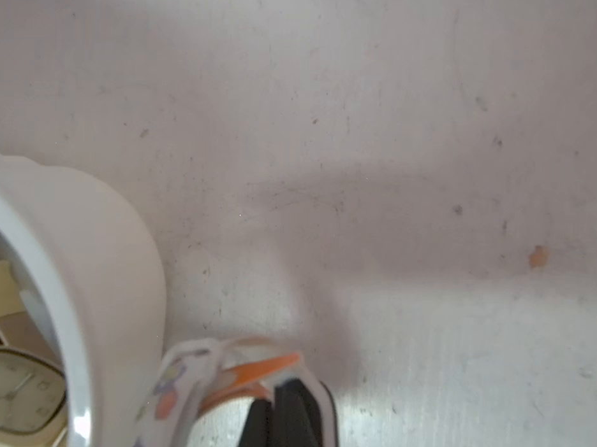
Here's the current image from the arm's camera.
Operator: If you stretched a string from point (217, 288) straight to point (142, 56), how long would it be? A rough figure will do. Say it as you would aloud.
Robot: Three inches
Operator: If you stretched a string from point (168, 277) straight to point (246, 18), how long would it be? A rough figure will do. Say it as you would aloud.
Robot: Three inches
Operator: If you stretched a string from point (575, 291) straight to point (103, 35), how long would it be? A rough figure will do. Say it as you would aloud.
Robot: Seven inches
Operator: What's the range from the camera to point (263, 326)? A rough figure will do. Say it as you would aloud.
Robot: Six inches
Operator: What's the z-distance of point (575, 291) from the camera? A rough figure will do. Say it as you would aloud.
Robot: Five inches
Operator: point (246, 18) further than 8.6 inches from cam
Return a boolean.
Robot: False
